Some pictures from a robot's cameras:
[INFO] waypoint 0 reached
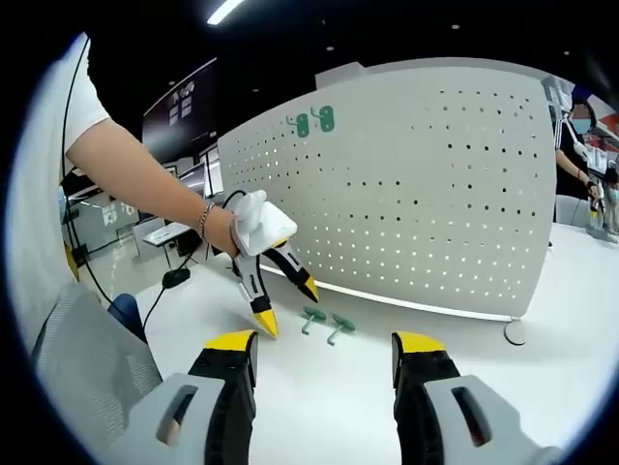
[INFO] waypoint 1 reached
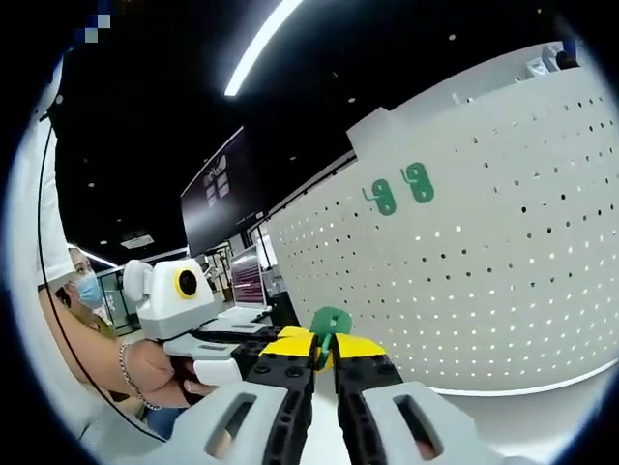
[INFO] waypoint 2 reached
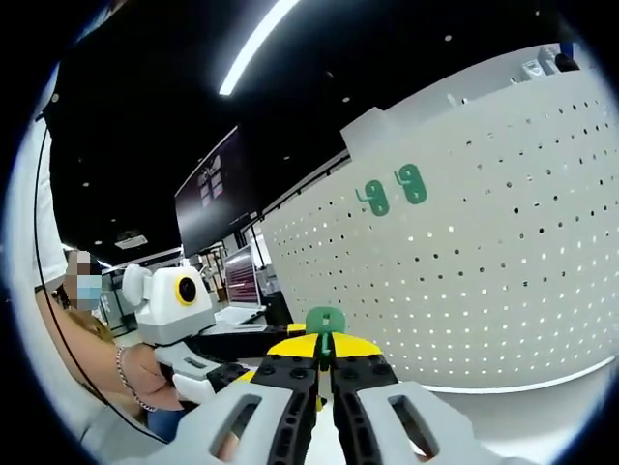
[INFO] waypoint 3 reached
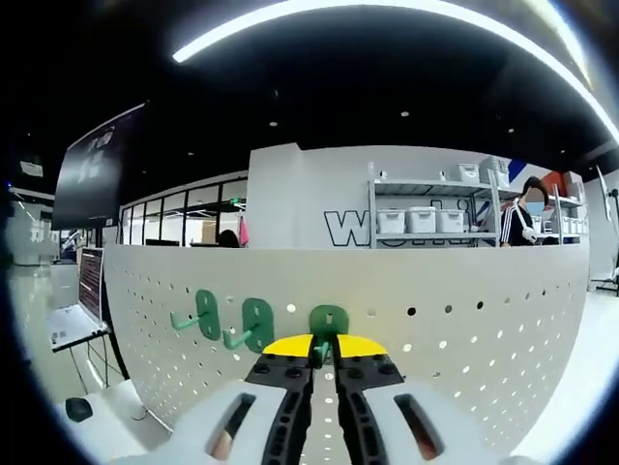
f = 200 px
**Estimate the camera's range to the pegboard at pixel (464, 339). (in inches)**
The pegboard at pixel (464, 339) sits about 4.1 inches away.

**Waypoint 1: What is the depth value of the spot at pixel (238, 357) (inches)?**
Its depth is about 4.3 inches.

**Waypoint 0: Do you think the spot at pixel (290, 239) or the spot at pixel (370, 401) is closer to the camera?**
the spot at pixel (370, 401)

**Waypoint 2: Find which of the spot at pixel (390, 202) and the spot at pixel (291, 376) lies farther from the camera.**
My answer is the spot at pixel (390, 202).

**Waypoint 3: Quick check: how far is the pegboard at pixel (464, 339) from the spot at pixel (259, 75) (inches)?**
Close to 101.2 inches.

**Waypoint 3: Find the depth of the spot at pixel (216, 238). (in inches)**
Looks like 138.0 inches.

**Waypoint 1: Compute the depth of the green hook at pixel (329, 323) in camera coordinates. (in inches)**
4.7 inches.

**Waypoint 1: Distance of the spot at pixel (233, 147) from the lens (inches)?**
Roughly 25.7 inches from the viewpoint.

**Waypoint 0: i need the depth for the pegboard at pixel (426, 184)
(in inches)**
9.6 inches, roughly.

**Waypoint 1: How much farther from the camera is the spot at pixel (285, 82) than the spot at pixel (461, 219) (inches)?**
69.7 inches.

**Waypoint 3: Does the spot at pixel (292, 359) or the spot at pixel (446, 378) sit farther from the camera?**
The spot at pixel (446, 378) is the more distant one.

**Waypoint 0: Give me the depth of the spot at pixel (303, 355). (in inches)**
The camera is 9.9 inches from the spot at pixel (303, 355).

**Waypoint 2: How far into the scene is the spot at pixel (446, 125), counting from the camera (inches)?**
Somewhere near 6.3 inches.

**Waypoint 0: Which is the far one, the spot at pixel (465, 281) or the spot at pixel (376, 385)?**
the spot at pixel (465, 281)

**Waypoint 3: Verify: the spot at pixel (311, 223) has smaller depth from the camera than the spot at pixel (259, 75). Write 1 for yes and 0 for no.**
0

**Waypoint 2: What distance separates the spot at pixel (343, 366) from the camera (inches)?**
2.8 inches or so.

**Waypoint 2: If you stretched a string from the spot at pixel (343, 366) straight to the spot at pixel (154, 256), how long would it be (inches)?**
Around 261.7 inches.

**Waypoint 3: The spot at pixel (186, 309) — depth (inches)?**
Approximately 5.9 inches.

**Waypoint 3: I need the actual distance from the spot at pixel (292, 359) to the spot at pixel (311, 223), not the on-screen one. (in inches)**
About 104.9 inches apart.

